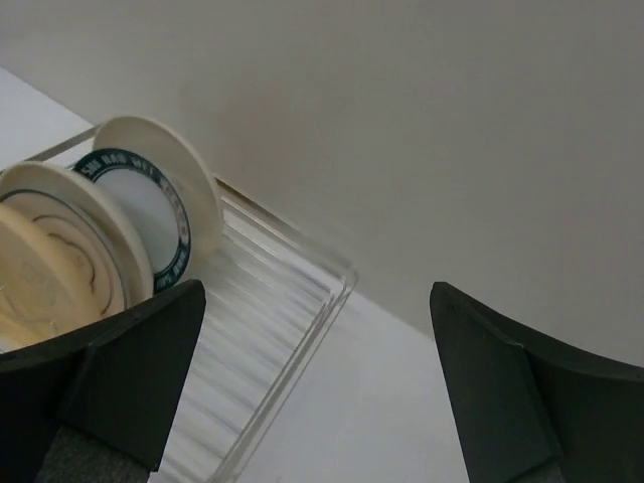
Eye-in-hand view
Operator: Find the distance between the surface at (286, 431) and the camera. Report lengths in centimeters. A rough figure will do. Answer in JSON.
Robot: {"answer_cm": 47}
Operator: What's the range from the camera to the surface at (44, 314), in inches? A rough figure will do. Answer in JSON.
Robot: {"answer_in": 14}
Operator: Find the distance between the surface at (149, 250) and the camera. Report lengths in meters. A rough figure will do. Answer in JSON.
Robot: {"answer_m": 0.46}
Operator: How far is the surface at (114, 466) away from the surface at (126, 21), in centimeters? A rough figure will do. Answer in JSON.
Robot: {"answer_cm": 55}
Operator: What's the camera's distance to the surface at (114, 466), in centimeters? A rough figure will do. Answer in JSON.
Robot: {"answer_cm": 9}
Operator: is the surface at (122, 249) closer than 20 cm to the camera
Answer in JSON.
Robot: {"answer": false}
